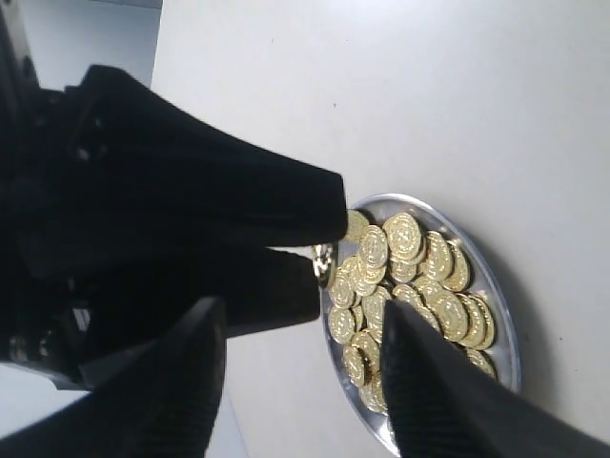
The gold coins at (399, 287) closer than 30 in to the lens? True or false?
true
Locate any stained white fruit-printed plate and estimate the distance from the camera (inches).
I'd need a view that shows the stained white fruit-printed plate, and this one doesn't.
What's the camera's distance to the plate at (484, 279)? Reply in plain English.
Its depth is about 11.7 in.
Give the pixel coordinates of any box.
I'd need a view that shows the box, and this one doesn't.
